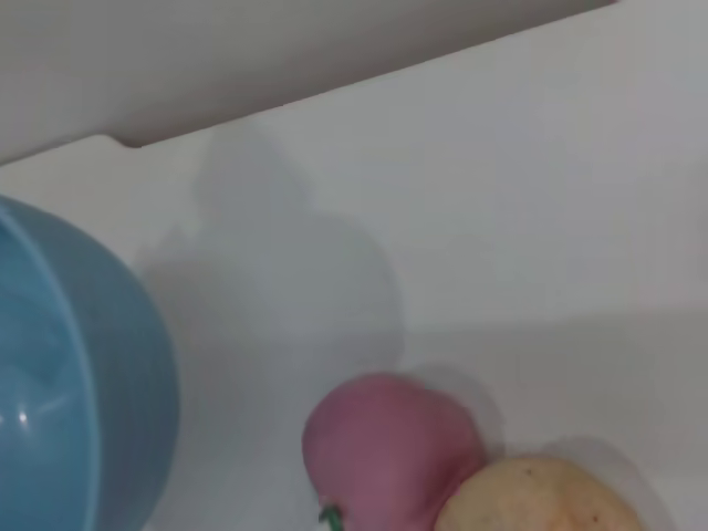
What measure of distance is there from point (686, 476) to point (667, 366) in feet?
0.11

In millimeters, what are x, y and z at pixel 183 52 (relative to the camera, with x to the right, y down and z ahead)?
(-103, -124, 389)

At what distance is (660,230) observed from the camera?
0.23 metres

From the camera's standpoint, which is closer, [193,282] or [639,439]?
[639,439]

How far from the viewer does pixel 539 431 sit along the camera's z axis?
0.23m

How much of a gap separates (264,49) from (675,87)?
0.722ft

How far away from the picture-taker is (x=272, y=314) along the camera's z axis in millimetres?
314

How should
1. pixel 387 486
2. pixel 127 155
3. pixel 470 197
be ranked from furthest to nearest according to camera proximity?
pixel 127 155 > pixel 470 197 > pixel 387 486

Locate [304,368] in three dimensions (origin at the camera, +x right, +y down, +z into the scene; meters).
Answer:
(-0.025, 0.044, 0.290)

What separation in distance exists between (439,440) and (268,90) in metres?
0.28

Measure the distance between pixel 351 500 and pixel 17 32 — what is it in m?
0.34

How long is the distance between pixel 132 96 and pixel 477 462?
334 millimetres

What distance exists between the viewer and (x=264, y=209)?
35.0 cm

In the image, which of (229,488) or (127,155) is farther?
(127,155)

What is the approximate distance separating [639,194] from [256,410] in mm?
179

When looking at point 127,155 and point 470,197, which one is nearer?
point 470,197

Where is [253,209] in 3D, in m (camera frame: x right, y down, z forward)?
(-0.057, -0.030, 0.355)

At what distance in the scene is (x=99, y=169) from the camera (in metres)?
0.46

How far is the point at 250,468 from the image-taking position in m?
0.28

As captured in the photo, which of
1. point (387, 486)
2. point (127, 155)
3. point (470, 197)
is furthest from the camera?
point (127, 155)

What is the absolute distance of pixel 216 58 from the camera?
390 mm

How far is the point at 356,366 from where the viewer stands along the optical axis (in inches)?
10.86

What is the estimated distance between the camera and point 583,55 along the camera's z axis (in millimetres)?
282
